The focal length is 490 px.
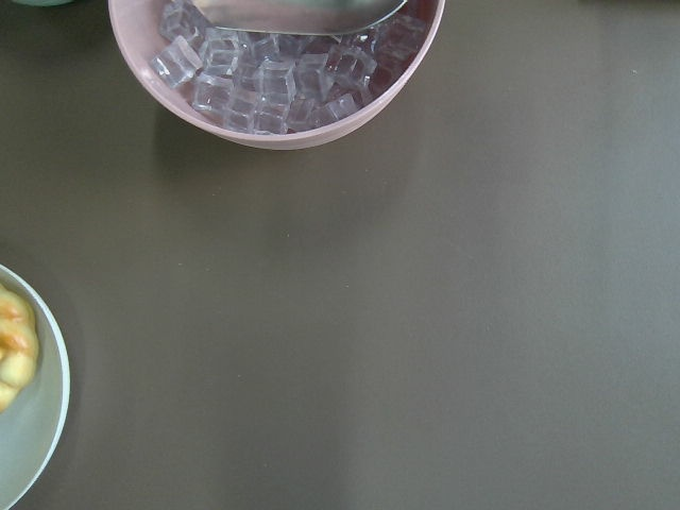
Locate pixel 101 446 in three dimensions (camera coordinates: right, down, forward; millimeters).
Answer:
(-173, 140, 355)

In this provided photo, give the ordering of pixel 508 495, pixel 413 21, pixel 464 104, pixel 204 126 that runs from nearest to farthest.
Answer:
1. pixel 204 126
2. pixel 413 21
3. pixel 508 495
4. pixel 464 104

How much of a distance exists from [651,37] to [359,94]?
0.23 meters

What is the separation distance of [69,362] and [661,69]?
0.49 metres

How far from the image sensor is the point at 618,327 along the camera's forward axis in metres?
0.34

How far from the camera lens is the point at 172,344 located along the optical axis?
359mm

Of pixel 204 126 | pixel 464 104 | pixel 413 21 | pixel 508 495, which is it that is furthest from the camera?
pixel 464 104

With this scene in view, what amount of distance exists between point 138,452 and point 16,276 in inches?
5.99

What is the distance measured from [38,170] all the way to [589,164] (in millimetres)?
415

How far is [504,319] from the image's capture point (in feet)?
1.14

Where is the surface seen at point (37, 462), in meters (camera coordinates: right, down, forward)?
(-0.212, 0.146, 0.342)

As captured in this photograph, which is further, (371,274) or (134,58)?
(371,274)

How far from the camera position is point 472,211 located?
0.36 meters

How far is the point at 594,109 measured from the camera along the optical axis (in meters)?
0.36

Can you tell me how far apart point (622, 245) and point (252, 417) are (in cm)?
29.0

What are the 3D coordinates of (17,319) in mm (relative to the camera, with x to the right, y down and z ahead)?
(-228, 46, 344)

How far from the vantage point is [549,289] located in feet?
1.14

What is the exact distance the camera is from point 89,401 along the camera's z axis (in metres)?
0.36

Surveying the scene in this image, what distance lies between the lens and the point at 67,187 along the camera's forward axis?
1.237ft

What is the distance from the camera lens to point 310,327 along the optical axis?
35.5 centimetres

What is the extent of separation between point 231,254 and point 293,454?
150 mm

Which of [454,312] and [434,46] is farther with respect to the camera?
[434,46]

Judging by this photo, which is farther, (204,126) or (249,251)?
(249,251)
